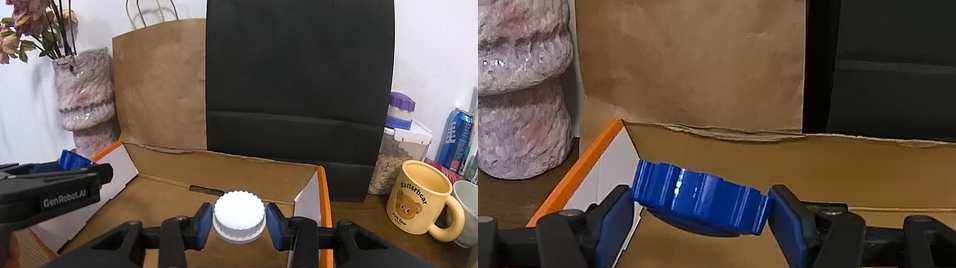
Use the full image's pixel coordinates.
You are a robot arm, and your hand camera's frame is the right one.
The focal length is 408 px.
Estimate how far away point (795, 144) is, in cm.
30.7
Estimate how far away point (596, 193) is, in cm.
26.4
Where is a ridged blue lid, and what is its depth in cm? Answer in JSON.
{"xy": [698, 199], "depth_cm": 12.7}
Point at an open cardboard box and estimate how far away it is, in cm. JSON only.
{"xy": [813, 157], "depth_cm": 30.9}
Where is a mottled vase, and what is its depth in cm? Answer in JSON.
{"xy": [500, 43], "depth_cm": 29.6}
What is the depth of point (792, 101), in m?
0.344
